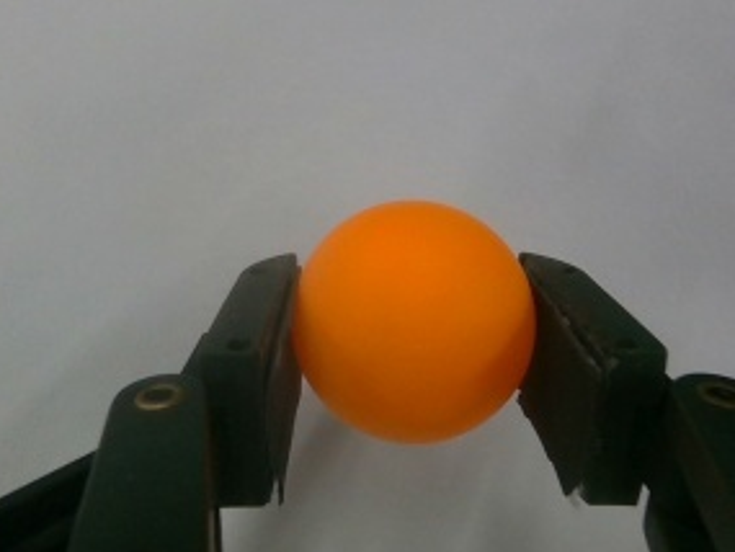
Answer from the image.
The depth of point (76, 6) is 19.3 centimeters.
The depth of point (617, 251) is 17.8 centimeters.
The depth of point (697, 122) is 21.7 centimeters.
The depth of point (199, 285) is 14.8 centimeters.
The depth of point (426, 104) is 19.7 centimeters.
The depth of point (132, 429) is 6.1 centimeters.
